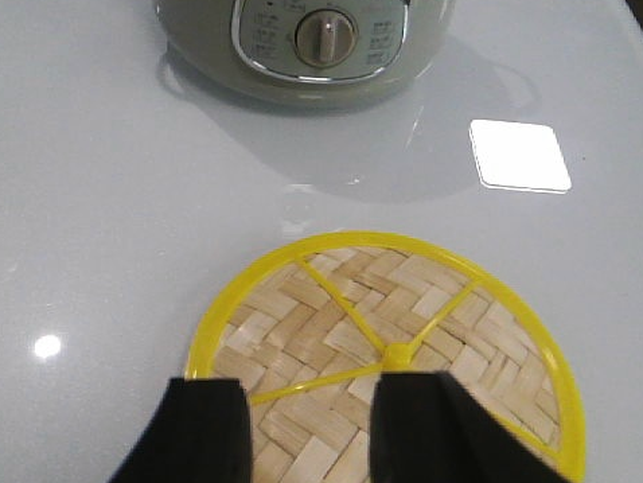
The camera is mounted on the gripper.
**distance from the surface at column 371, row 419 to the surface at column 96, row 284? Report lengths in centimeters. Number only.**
32.2

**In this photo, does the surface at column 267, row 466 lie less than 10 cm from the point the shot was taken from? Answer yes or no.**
no

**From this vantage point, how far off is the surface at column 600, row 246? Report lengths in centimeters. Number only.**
48.2

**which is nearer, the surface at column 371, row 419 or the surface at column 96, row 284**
surface at column 371, row 419

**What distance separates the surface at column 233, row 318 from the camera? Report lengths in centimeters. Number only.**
37.4

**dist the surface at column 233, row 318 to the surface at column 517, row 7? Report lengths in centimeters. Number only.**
48.1

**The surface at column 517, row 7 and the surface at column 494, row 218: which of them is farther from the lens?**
surface at column 517, row 7

